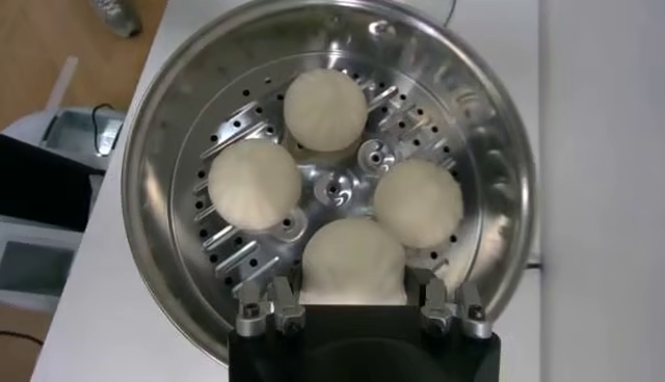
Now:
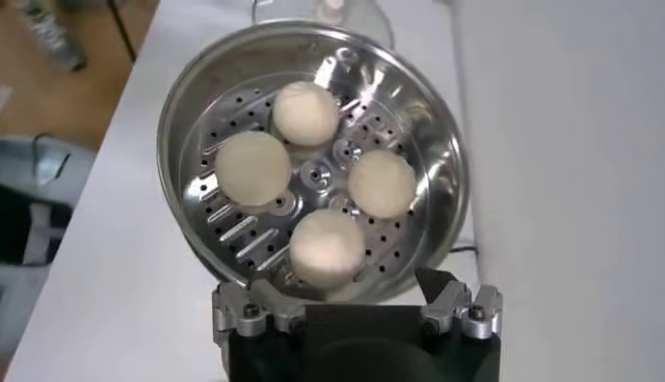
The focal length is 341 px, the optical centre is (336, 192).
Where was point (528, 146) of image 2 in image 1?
[632, 145]
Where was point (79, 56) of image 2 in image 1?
[134, 22]
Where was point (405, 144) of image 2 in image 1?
[454, 146]
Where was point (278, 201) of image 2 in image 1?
[286, 223]
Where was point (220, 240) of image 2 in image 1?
[216, 270]
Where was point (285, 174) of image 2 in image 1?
[293, 191]
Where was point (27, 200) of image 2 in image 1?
[86, 172]
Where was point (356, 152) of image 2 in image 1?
[387, 159]
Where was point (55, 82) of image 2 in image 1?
[114, 49]
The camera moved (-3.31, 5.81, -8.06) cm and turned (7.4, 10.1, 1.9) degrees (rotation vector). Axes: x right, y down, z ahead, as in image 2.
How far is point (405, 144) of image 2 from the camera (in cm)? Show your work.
Match in image 1: (454, 146)
Lens distortion: small
Corrected for the turn = (454, 146) rotated by (-7.4, -10.1, -1.9) degrees = (388, 189)
Parallax in y = 189 − 144 = 45 px
Pixels from centre = 189 − 192 = -3 px
Depth = (focal length × move down − pixels from centre × move ahead) / parallax = (341 × 5.81 − (-3) × (-8.06)) / 45 = (1981.21 − 24.18) / 45 = 1957.03 / 45 = 43.5 cm
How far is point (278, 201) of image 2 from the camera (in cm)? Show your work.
Match in image 1: (286, 223)
Lens distortion: small
Corrected for the turn = (286, 223) rotated by (-7.4, -10.1, -1.9) degrees = (222, 273)
Parallax in y = 273 − 201 = 72 px
Pixels from centre = 273 − 192 = 81 px
Depth = (focal length × move down − pixels from centre × move ahead) / parallax = (341 × 5.81 − 81 × (-8.06)) / 72 = (1981.21 − (-652.86)) / 72 = 2634.07 / 72 = 36.6 cm
